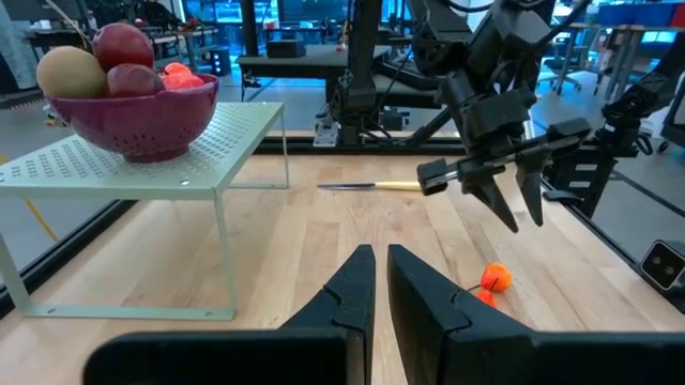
<question>Depth to pixel <447, 82>, please.
A) 420 millimetres B) 1436 millimetres C) 777 millimetres</question>
<answer>A</answer>
<question>Distance of the olive-brown kiwi at pixel <72, 70> from the lens?
A) 617 millimetres B) 2856 millimetres C) 286 millimetres D) 1327 millimetres</question>
<answer>C</answer>
<question>Guess how far the yellow-handled knife at pixel <369, 185> is from the lens.
A) 1127 millimetres B) 632 millimetres</question>
<answer>B</answer>
<question>From the yellow-handled knife at pixel <369, 185>, how far is the olive-brown kiwi at pixel <72, 70>?
A) 1253 millimetres B) 449 millimetres C) 890 millimetres D) 632 millimetres</question>
<answer>B</answer>
<question>Need depth of pixel <444, 174> from the camera.
A) 145 millimetres B) 89 millimetres C) 385 millimetres D) 236 millimetres</question>
<answer>C</answer>
<question>Judging from the image, how far is pixel <533, 204> from pixel <447, 82>?
A) 116 millimetres B) 174 millimetres C) 77 millimetres</question>
<answer>B</answer>
<question>Find the depth of pixel <438, 135>.
A) 155 millimetres B) 846 millimetres C) 272 millimetres D) 480 millimetres</question>
<answer>B</answer>
